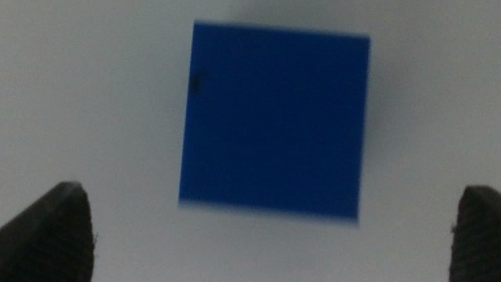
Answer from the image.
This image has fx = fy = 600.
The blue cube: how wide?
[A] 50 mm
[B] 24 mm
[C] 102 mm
A
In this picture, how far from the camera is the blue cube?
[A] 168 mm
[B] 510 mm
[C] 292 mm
A
